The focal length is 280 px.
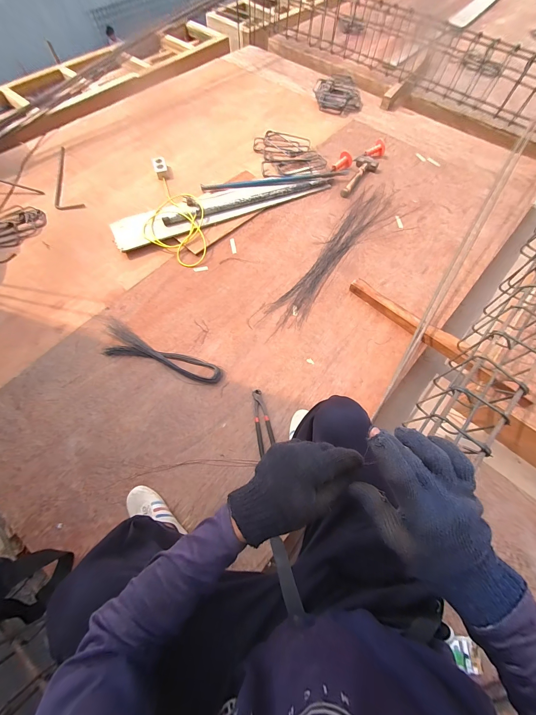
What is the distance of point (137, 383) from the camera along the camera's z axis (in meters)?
0.979

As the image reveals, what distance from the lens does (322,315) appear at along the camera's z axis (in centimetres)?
110.5

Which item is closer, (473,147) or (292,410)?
(292,410)

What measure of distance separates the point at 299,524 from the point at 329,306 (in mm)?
940

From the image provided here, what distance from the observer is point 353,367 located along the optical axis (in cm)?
101.8

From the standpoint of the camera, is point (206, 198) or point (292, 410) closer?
point (292, 410)

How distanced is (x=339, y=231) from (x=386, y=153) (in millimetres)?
751

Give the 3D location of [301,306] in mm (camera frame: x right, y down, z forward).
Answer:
(136, -204, 1119)

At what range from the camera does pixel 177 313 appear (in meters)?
1.095

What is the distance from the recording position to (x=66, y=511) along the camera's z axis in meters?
0.829

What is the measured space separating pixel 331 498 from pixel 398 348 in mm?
881

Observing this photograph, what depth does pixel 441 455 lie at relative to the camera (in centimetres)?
27.9

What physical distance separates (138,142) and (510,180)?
82.47 inches

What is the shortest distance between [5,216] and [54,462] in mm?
1169

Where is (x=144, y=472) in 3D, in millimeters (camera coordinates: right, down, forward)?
(-383, 359, 864)

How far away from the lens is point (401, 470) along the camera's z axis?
0.258 meters

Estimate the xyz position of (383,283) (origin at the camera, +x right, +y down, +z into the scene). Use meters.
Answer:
(0.493, -0.317, 1.183)

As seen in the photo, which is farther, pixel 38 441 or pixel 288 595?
pixel 38 441

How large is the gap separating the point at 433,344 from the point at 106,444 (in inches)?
46.95

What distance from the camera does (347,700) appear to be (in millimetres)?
231

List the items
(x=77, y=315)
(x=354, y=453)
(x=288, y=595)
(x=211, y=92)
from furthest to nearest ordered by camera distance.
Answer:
(x=211, y=92) → (x=77, y=315) → (x=288, y=595) → (x=354, y=453)

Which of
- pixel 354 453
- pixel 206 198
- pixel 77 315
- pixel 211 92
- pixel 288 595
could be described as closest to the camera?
pixel 354 453

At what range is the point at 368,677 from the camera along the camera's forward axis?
28.2cm
